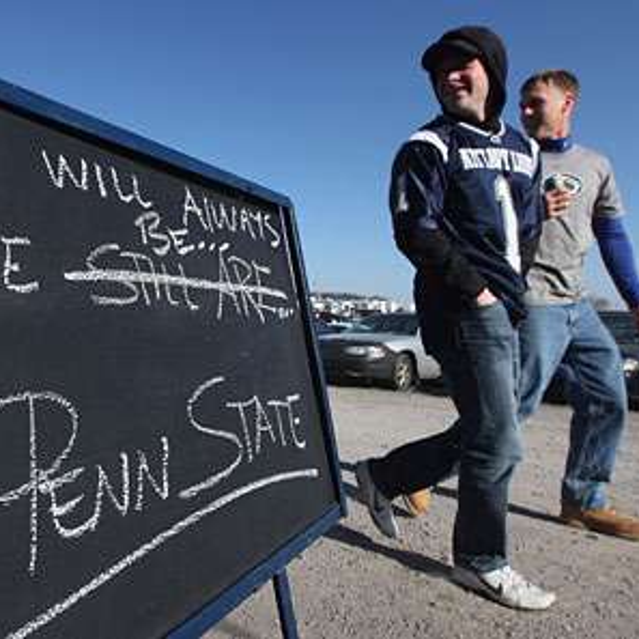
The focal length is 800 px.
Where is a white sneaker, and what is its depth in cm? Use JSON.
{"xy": [504, 588], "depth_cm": 231.7}
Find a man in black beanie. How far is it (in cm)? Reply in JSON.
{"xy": [467, 302], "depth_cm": 227.4}
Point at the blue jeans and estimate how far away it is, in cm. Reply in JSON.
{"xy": [472, 435], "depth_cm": 232.0}
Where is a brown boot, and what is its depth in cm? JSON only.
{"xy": [607, 521], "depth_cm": 294.4}
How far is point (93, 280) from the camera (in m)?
1.481
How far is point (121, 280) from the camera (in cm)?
154.4
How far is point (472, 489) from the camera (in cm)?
234.2
